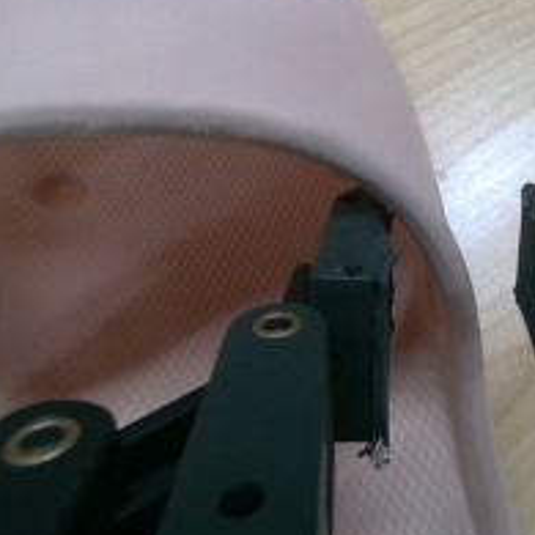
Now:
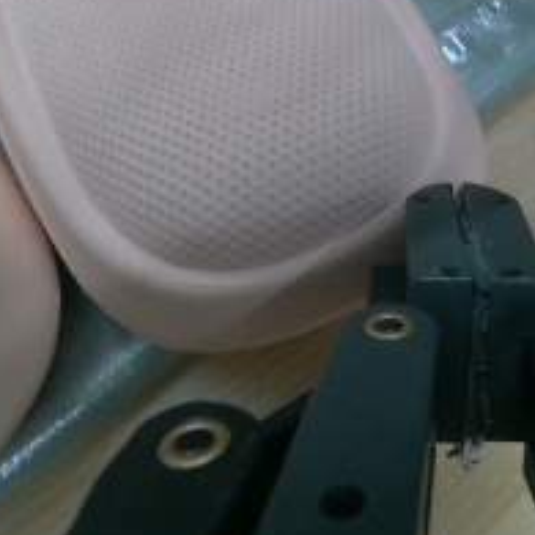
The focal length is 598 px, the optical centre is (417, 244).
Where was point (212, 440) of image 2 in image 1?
on the gripper
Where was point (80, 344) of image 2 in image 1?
out of view
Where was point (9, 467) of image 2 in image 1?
out of view
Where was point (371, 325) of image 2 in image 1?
on the gripper
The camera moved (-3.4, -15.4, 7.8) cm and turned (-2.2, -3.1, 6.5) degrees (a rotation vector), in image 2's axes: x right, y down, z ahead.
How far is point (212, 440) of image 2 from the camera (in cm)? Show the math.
Match in image 1: it moves with the camera, so can't triangulate
Estimated depth ≈ 6.2 cm
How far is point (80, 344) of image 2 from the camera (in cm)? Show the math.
Match in image 1: out of view, so can't triangulate
Estimated depth ≈ 12.3 cm
